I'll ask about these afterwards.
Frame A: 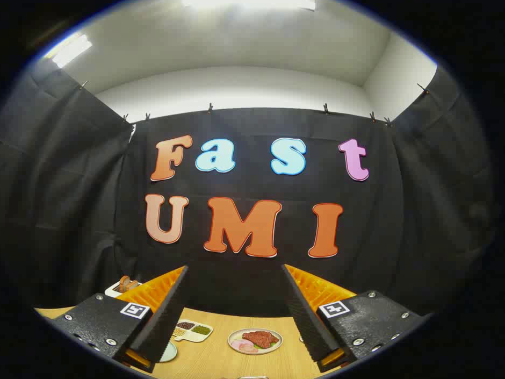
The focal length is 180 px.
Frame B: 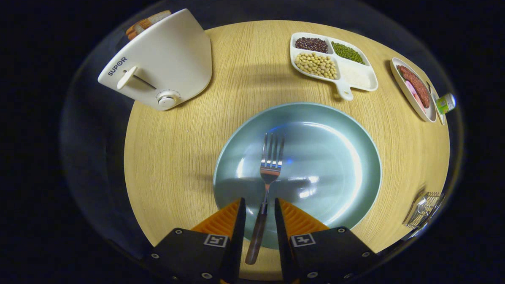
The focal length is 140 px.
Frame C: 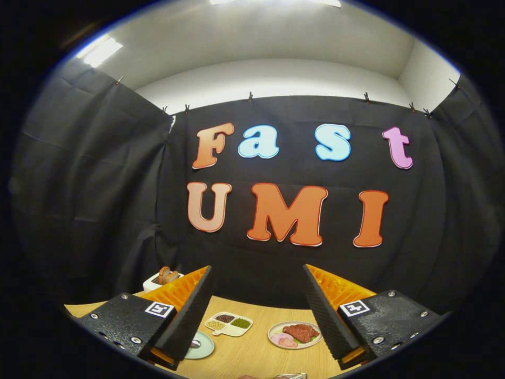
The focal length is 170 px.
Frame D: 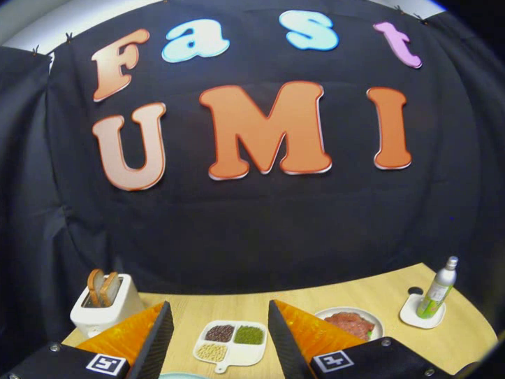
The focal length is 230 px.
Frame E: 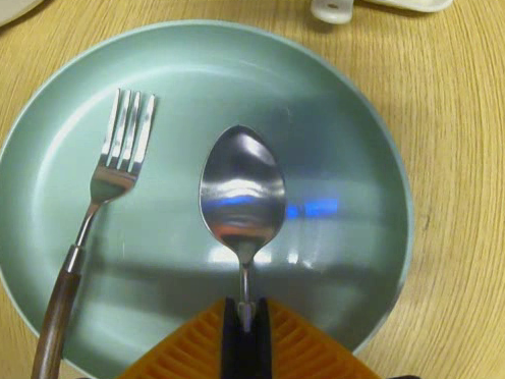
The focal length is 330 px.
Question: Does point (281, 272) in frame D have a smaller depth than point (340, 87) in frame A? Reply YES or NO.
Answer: YES

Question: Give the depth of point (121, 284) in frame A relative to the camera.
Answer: about 0.438 m

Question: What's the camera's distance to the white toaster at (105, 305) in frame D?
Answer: about 0.348 m

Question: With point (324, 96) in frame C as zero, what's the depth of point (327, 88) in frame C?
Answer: about 0.209 m

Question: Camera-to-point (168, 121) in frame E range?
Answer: about 0.160 m

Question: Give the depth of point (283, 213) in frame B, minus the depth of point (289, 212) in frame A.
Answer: -0.726 m

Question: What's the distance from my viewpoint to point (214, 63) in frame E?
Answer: about 0.153 m

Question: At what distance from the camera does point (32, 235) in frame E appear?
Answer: about 0.153 m

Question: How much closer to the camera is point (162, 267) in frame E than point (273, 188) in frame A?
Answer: 0.702 m

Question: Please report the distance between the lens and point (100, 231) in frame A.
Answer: about 0.737 m

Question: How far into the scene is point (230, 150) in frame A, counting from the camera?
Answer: about 0.926 m

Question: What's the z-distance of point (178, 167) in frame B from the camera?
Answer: about 0.192 m

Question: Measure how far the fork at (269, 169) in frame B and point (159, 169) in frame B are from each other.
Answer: about 0.189 m

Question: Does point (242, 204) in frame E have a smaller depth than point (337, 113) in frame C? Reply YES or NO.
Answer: YES

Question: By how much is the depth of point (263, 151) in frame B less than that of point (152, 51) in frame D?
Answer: 0.425 m

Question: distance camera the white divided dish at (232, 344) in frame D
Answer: about 0.395 m

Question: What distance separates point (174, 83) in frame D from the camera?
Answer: about 0.615 m

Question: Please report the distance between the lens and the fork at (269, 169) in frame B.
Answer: about 0.160 m

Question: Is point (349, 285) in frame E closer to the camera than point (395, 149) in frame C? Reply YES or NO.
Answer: YES

